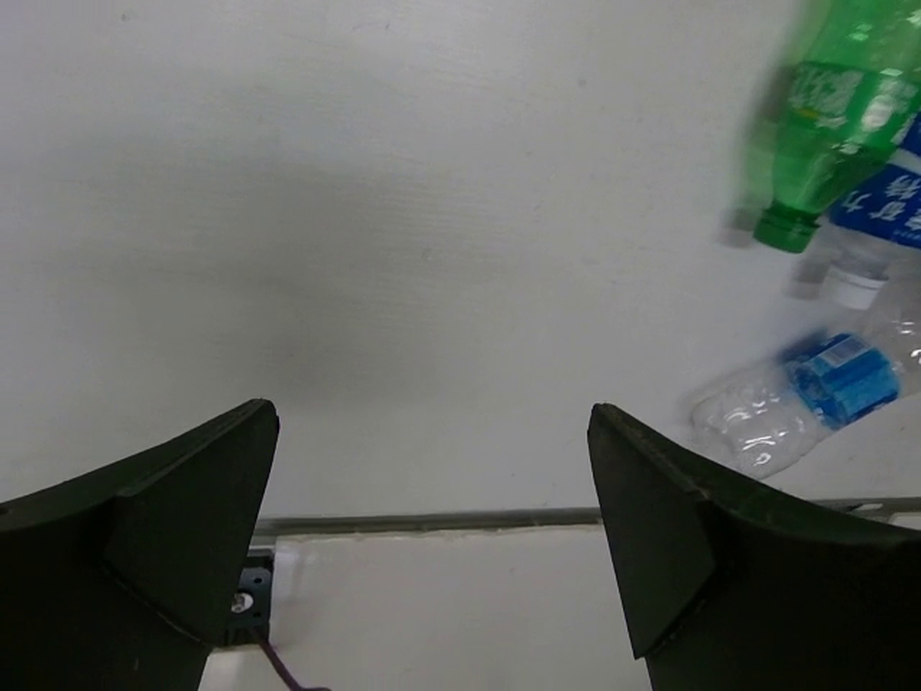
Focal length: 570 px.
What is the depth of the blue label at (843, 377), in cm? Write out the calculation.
Real size ~ 5.5 cm
Opposite edges: (824, 342), (863, 414)
Size in pixels = sqrt((863 - 824)**2 + (414 - 342)**2) = 82 px
Depth = focal length * real size / size in pixels = 570 * 5.5 / 82 = 38.2 cm
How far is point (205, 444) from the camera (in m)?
0.11
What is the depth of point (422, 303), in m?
0.34
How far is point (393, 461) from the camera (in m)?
0.39
